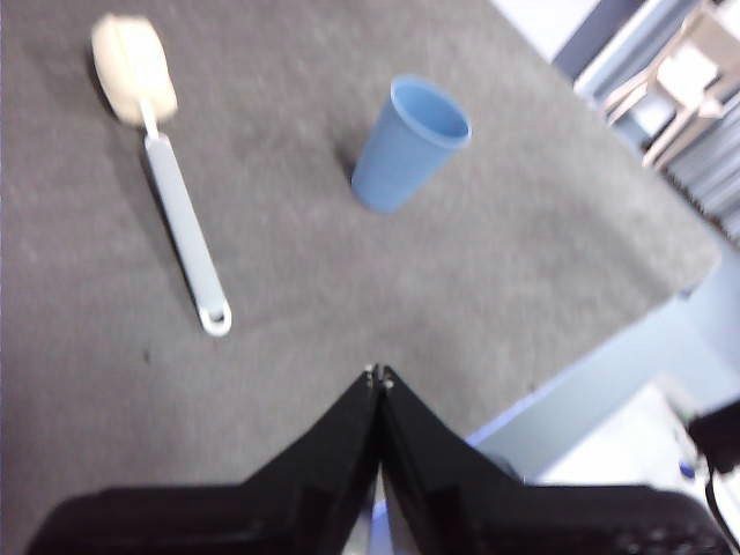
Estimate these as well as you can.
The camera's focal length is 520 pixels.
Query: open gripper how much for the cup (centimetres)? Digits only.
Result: 6.9
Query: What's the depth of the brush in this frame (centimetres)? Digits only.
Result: 39.4
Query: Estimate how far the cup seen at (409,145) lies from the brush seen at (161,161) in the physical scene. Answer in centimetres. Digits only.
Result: 19.7
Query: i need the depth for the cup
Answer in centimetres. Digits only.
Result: 44.5
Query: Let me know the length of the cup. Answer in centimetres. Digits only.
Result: 12.7
